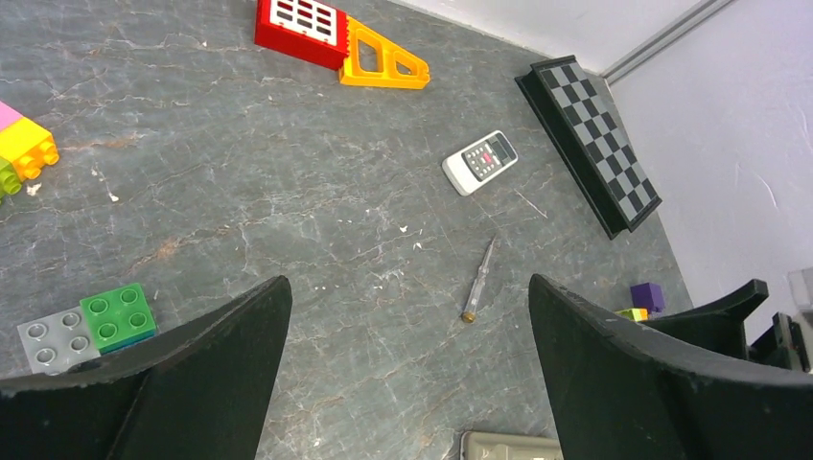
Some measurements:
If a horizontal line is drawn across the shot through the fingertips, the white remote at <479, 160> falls above it.
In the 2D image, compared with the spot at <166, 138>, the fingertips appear lower.
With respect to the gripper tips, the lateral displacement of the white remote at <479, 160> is 9.2 centimeters right.
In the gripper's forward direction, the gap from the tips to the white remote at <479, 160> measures 34.0 centimeters.
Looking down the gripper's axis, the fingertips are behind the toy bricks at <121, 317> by 4.0 centimeters.
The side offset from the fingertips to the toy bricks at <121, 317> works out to 17.6 centimeters left.
